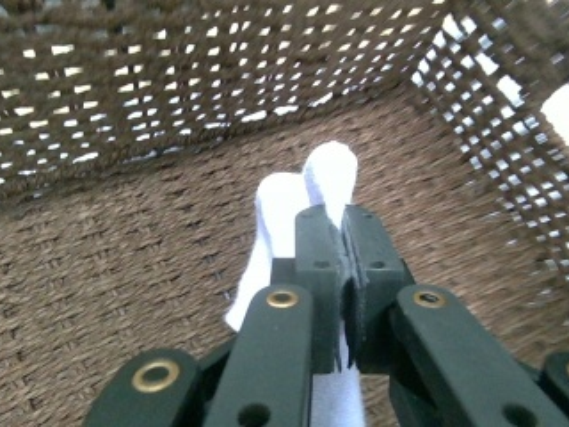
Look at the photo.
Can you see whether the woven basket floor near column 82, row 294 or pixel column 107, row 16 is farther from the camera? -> The woven basket floor near column 82, row 294.
